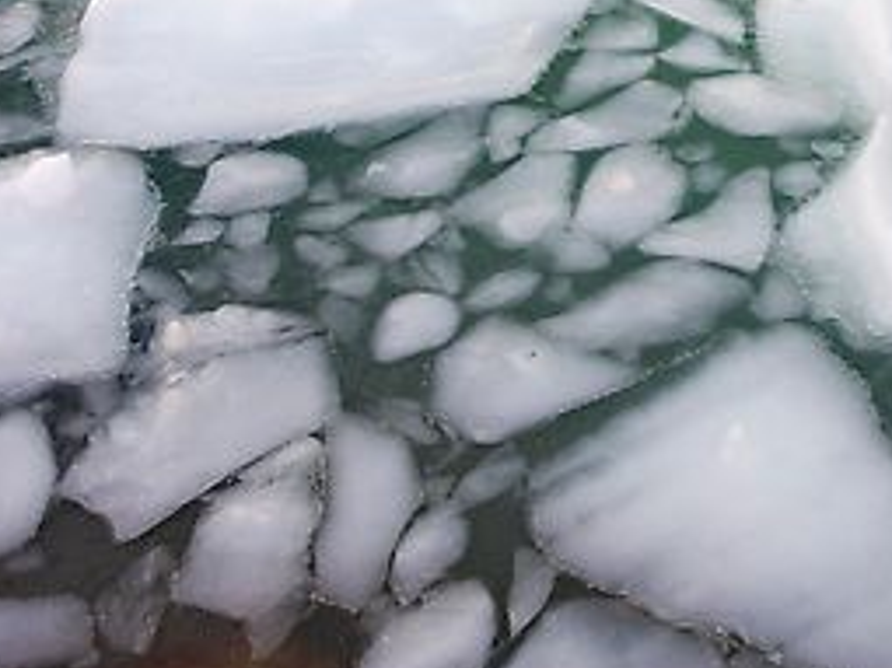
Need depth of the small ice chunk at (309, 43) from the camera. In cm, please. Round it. I'd estimate 227 centimetres.
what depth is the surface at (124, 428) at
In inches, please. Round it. It's 71 inches away.
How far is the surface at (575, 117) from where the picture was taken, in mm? The camera is 2190 millimetres from the surface at (575, 117).
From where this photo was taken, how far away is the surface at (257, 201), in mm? I'd estimate 2069 millimetres.
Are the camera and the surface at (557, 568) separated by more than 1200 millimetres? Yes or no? Yes.
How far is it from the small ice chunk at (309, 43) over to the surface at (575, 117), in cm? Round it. Straight line: 38 centimetres.
